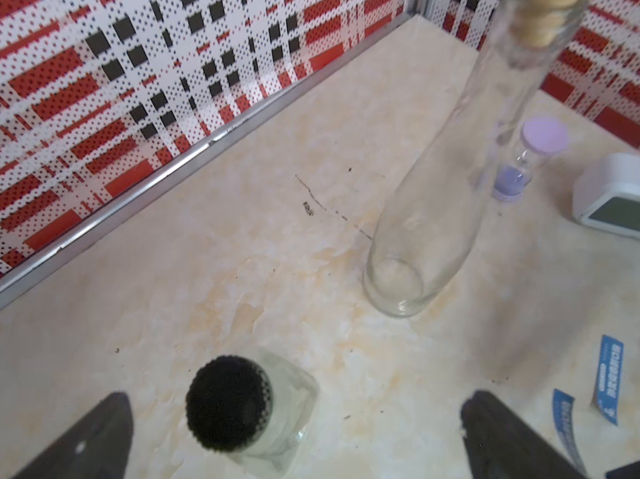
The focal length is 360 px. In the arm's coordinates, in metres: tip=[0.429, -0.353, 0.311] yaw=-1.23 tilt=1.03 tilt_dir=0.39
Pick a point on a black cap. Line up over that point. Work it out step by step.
Black cap: pixel (228, 409)
Spot straight below the gripper: (323, 438)
Offset right in the image ≈ -0.024 m
Offset up in the image ≈ 0.003 m
Image right, in the arm's axes = (cos(yaw), sin(yaw)) = (cos(-1.23), sin(-1.23)) = (0.334, -0.942)
Image up, in the arm's axes = (-sin(yaw), cos(yaw)) = (0.942, 0.334)
Move = offset right × image right + offset up × image up = -0.024 × (0.334, -0.942) + 0.003 × (0.942, 0.334) = (-0.005, 0.024) m
Goal = tip + move = (0.429, -0.353) + (-0.005, 0.024) = (0.424, -0.329) m
Distance to move = √((-0.005)² + 0.024²) = 0.025 m
Already lined up (within 0.02 m)? 0.025 ≥ 0.02, so no
